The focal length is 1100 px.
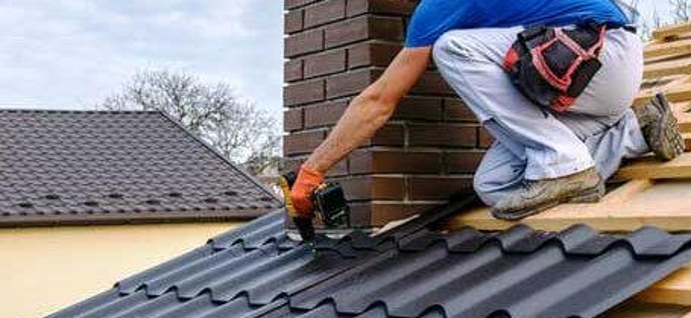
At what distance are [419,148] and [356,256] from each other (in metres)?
0.55

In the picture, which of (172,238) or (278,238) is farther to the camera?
(172,238)

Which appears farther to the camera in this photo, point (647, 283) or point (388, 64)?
point (388, 64)

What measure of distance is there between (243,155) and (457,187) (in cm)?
3190

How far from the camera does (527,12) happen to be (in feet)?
11.8

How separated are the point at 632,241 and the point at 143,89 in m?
35.7

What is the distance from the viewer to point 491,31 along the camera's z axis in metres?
3.60

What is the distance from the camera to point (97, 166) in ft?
64.2

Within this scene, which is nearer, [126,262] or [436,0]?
[436,0]

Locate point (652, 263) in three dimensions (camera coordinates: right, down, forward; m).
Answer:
(0.80, 0.27, 2.88)

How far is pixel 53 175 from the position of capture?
61.6 ft

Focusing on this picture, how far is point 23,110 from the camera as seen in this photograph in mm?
21493

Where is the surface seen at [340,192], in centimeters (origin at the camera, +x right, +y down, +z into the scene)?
(-2, 12, 406)

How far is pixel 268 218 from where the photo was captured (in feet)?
19.1

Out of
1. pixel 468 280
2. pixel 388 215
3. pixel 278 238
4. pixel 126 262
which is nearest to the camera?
pixel 468 280

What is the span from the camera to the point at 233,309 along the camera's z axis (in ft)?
12.9

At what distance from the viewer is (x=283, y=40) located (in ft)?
16.1

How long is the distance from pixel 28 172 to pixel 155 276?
46.2 ft

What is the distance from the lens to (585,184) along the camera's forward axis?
142 inches

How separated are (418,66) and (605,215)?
30.8 inches

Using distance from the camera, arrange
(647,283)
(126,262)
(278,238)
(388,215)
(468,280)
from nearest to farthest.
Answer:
(647,283), (468,280), (388,215), (278,238), (126,262)

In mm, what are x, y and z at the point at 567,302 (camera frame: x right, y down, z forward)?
(558, 359, 2774)

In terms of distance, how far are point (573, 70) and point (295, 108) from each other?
1626 mm
